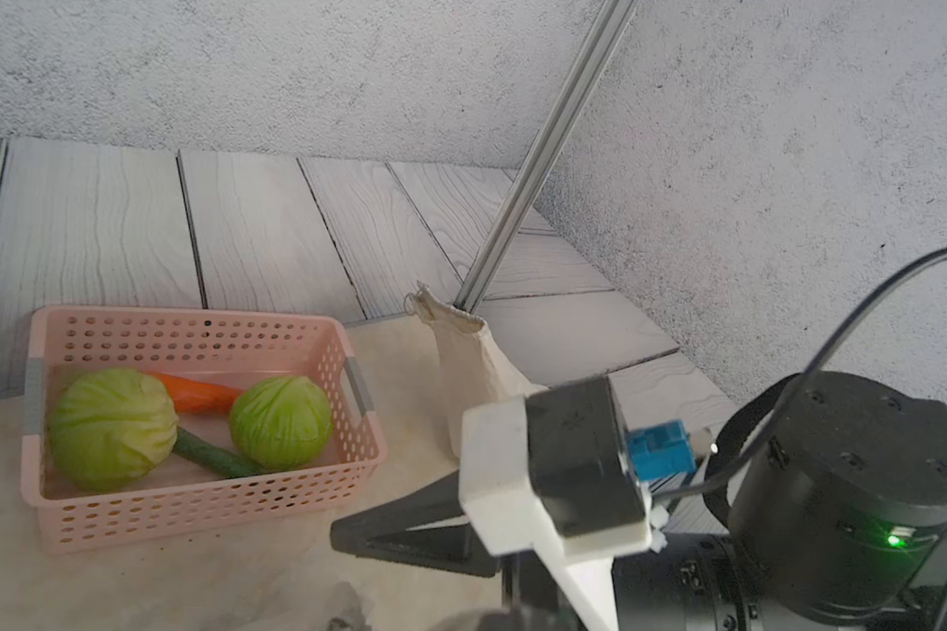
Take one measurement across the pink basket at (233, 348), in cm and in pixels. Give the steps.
True size ≈ 21.0 cm
Edge pixels: (203, 310), (203, 529)
Apparent size = 529 − 310 = 219 px
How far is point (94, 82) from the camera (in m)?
0.472
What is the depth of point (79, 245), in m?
0.526
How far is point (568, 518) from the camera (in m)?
0.144
